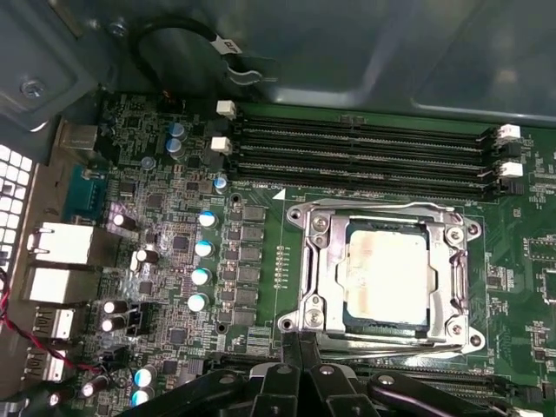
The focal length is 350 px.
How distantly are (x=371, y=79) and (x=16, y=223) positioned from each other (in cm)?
17.4

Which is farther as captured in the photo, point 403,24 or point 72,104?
point 72,104

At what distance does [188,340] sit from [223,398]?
3.25 inches

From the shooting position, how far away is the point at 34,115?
0.14 m

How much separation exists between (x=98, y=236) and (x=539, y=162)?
9.27 inches

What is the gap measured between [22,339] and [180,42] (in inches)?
5.83

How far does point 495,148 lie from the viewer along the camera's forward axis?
17.8 cm

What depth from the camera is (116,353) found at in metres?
0.16

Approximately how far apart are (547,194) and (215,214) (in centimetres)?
18.3

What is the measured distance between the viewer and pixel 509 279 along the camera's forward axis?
0.584 ft

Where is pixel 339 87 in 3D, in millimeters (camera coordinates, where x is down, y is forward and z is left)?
(-67, 182, -33)

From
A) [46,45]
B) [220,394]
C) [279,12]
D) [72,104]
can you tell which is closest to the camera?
[220,394]

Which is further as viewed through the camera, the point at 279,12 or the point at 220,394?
the point at 279,12

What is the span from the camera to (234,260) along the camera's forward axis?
178 mm

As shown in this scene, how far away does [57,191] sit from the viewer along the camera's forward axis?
0.536 feet

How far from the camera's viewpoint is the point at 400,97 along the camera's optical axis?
0.600 ft

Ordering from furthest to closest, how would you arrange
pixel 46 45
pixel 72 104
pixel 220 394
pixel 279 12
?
pixel 72 104 > pixel 279 12 > pixel 46 45 > pixel 220 394

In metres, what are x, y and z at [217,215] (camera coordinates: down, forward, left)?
(0.001, 0.183, 0.031)

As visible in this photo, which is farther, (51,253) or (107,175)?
(107,175)

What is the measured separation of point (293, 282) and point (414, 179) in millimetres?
86

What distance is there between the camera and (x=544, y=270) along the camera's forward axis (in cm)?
17.9

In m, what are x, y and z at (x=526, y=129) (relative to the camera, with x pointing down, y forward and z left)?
(-0.048, 0.195, -0.143)

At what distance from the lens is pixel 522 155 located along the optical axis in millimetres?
192
